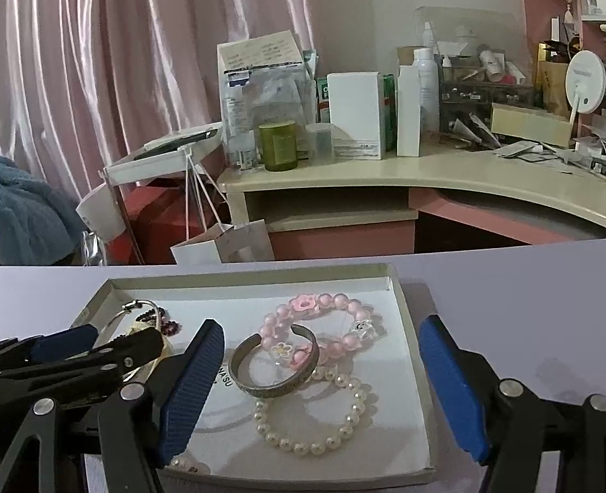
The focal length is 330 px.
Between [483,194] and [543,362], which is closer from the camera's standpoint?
[543,362]

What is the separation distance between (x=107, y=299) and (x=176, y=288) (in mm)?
84

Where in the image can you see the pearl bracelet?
(312, 448)

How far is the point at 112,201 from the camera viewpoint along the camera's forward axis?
617 millimetres

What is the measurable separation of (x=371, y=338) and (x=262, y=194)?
521 mm

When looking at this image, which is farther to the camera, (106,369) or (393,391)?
(393,391)

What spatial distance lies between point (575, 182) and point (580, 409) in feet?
2.12

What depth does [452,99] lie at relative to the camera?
2.516ft

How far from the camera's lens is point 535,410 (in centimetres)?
6.1

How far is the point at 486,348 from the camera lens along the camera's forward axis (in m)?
0.22

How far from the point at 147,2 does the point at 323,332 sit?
106.9 centimetres

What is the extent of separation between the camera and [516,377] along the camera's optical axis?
18.9 centimetres

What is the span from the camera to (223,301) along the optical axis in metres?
0.31

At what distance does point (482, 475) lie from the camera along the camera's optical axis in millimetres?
137

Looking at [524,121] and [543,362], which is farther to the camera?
[524,121]

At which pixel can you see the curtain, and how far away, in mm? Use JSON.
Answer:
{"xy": [106, 19], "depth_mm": 718}

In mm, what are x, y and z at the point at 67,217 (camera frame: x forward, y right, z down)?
(994, -860, -95)

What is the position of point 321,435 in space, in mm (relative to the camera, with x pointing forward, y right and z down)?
(181, 10, 116)

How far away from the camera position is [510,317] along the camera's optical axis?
23.8 centimetres
